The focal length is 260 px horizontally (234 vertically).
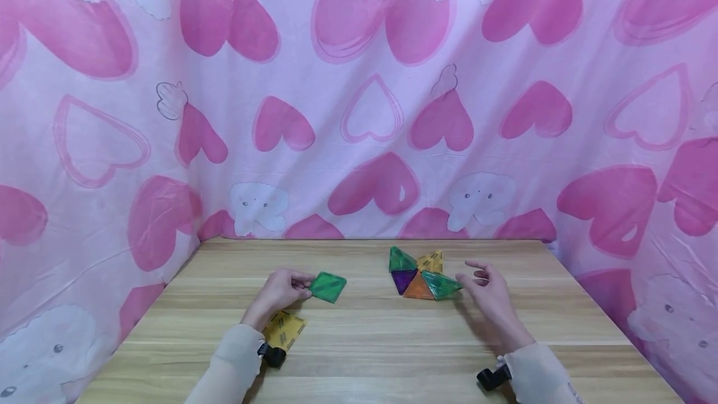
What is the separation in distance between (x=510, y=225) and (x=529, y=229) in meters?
0.06

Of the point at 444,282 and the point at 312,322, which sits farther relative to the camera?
the point at 444,282

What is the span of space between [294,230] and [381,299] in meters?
0.33

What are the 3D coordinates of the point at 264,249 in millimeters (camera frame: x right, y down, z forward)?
(-265, 151, 737)

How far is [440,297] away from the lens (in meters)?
0.59

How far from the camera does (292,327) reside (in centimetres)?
53.3

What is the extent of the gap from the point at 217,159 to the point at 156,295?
1.219ft

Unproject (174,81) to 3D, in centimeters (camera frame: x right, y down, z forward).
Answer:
(-34.3, -24.9, 49.0)

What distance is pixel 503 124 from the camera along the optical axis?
0.62 metres

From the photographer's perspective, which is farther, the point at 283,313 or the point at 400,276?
the point at 400,276

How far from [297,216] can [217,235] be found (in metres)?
0.26

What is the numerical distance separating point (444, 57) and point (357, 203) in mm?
423

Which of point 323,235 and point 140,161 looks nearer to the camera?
point 140,161

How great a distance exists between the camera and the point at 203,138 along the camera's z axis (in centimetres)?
60.7

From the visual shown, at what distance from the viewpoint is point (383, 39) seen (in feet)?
1.70

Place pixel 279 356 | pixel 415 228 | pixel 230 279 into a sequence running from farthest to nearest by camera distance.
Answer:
pixel 415 228
pixel 230 279
pixel 279 356

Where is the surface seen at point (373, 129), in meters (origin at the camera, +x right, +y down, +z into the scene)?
(0.037, -0.185, 0.612)

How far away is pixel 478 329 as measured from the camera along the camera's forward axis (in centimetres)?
53.4

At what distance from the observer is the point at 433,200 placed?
71.2cm

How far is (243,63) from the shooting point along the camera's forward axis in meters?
0.53

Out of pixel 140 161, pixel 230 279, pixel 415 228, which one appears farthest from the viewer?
pixel 415 228

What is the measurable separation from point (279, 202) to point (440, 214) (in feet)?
1.48

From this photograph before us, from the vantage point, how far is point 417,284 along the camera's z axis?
0.61m
